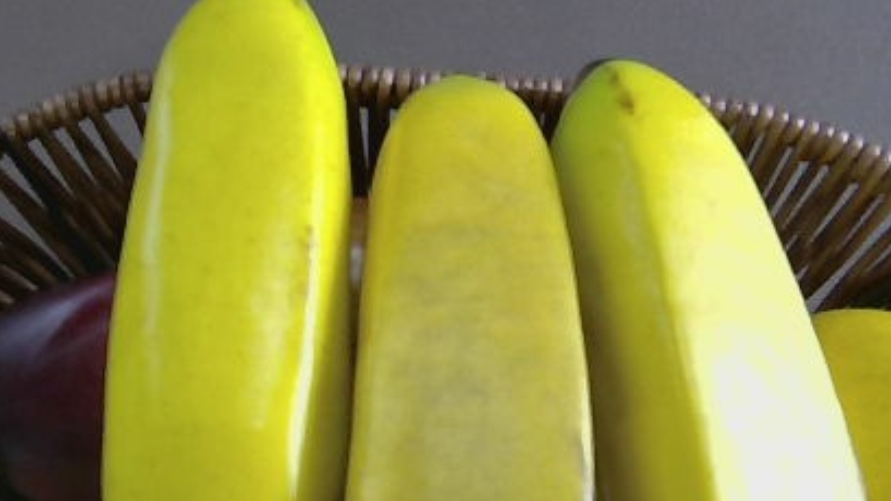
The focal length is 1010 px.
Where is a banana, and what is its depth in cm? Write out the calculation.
Position in the image: (225, 445)
Edges: (106, 424), (348, 433)
Size in pixels = √((348 - 106)² + (433 - 424)²) = 242 px
Actual size ≈ 3.8 cm
Depth = focal length × actual size / size in pixels = 1010 × 3.8 / 242 = 15.9 cm
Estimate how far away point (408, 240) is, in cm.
16.1
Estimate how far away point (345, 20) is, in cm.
26.7
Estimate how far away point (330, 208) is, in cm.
16.5
